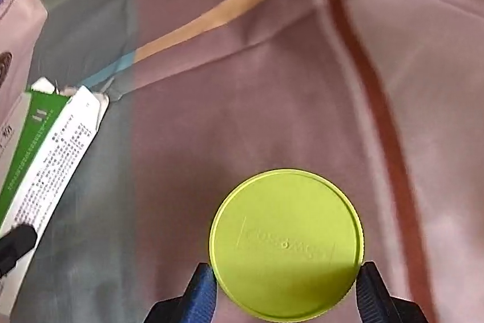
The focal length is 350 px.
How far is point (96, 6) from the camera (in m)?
0.259
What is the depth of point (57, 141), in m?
0.184
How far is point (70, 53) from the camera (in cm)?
25.3
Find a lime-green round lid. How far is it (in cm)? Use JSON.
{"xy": [286, 240], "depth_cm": 12.1}
